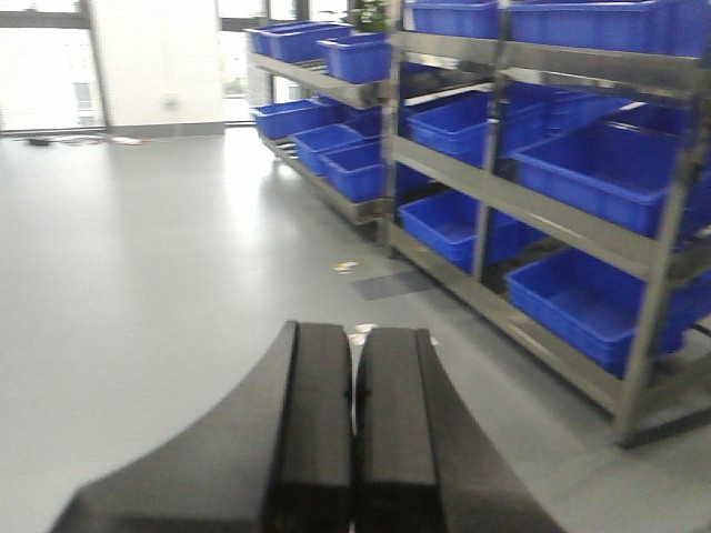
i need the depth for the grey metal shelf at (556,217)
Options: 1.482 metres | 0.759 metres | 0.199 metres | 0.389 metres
1.482 metres
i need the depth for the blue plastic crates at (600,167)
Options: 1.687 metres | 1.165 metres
1.687 metres
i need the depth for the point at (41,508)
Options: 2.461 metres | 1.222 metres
1.222 metres
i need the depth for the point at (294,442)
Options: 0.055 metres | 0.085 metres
0.085 metres
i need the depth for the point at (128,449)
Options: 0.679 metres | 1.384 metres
1.384 metres
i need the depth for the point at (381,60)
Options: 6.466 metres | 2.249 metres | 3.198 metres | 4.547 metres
2.249 metres
